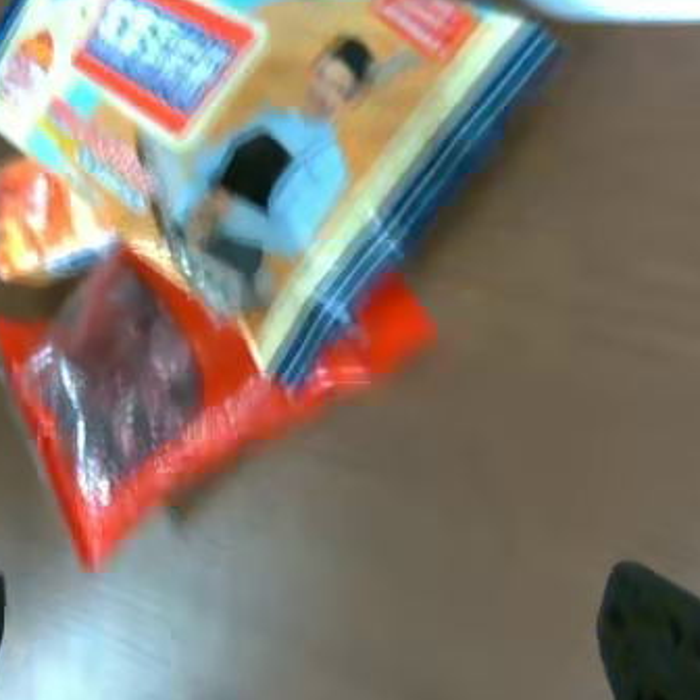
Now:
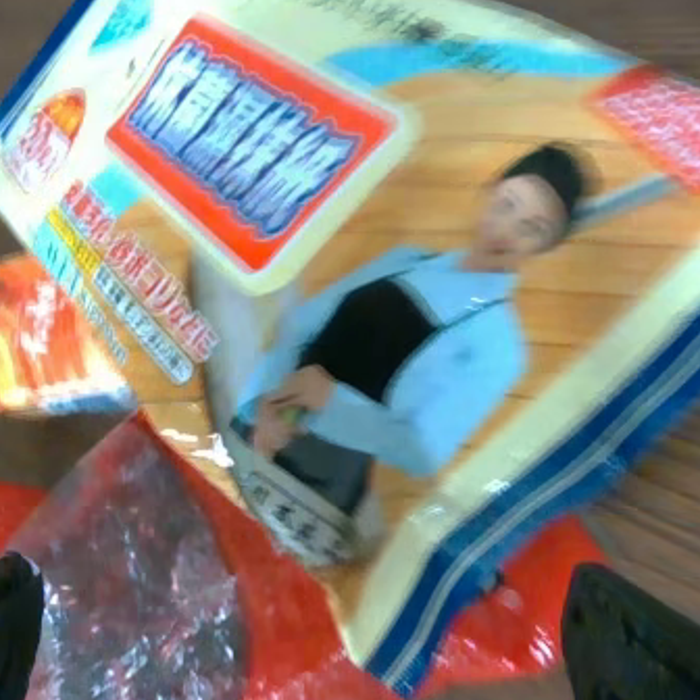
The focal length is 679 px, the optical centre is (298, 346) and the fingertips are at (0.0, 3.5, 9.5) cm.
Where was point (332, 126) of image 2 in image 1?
[218, 38]
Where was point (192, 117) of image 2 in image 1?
[130, 42]
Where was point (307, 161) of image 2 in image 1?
[205, 63]
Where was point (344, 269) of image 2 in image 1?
[234, 129]
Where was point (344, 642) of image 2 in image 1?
[255, 359]
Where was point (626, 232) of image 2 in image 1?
[393, 87]
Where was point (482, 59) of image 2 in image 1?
out of view
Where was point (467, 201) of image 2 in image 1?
[301, 78]
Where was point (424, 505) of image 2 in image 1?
[297, 272]
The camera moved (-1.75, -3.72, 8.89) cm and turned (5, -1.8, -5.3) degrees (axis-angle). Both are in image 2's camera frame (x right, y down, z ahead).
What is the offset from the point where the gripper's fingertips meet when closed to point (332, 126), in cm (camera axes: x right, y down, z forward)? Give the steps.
Same point in image 1: (218, 38)
Lens distortion: small
With the camera's turn undone = (218, 38) rotated by (-5, 1.8, 5.3) degrees = (267, 103)
Disparity in x = 267 - 332 = -65 px
Pixels from centre = 267 - 298 = -31 px
Depth = (focal length · move right - pixels from centre · move ahead) / disparity = (679 · (-1.75) - (-31) · 8.89) / (-65) = (-1188.25 - (-275.59)) / (-65) = -912.66 / (-65) = 14.0 cm
Right of the camera = (x - centre x) · depth / focal length = (332 - 298) · 14.0 / 679 = 0.7 cm
Down from the camera = (y - centre y) · depth / focal length = (126 - 346) · 14.0 / 679 = -4.5 cm
From the fingertips = (right, down, depth) - fingertips = (0.7, -4.5, 14.0) - (0.0, 3.5, 9.5) = (0.7, -8.0, 4.5) cm
Between the fingers? no
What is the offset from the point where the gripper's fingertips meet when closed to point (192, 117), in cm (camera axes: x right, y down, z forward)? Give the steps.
Same point in image 1: (130, 42)
Lens distortion: small, but the shift is too small to rely on once the turn is undone
Depth by eye ≈ 17.3 cm
Right of the camera = (x - centre x) · depth / focal length = (192 - 298) · 17.3 / 679 = -2.7 cm
Down from the camera = (y - centre y) · depth / focal length = (117 - 346) · 17.3 / 679 = -5.8 cm
From the fingertips = (right, down, depth) - fingertips = (-2.7, -5.8, 17.3) - (0.0, 3.5, 9.5) = (-2.7, -9.3, 7.8) cm
Between the fingers? no
